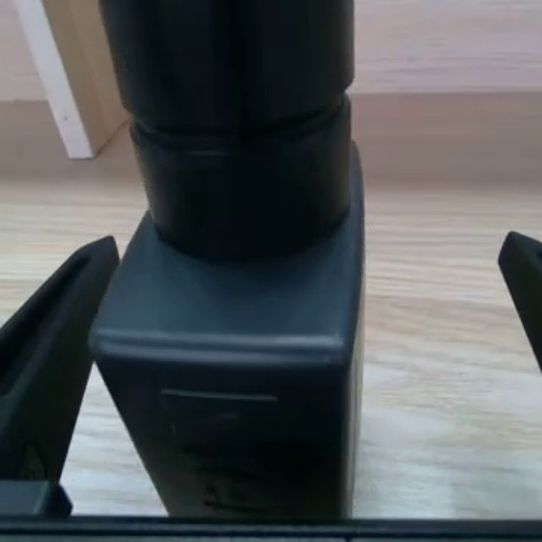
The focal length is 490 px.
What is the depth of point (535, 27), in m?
0.298
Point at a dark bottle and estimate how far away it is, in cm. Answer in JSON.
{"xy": [226, 331], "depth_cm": 6.1}
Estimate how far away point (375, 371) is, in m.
0.171
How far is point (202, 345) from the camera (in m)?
0.060
